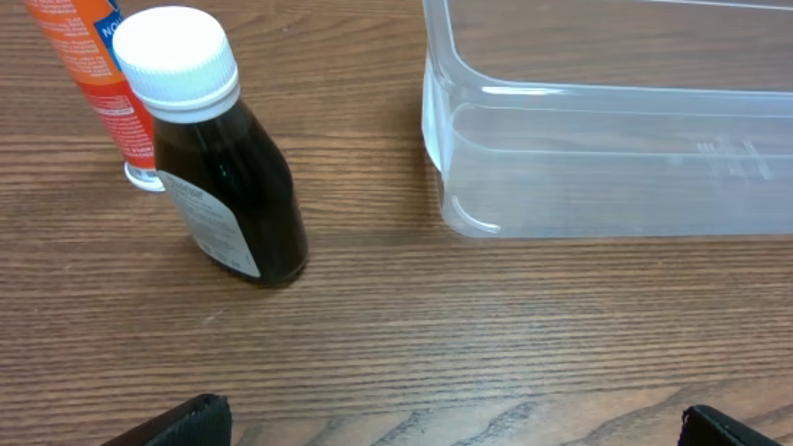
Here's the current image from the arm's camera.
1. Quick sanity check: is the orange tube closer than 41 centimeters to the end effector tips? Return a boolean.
true
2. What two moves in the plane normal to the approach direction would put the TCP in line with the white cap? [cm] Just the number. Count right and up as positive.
[-7.6, +6.6]
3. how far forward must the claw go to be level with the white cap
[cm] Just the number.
6.8
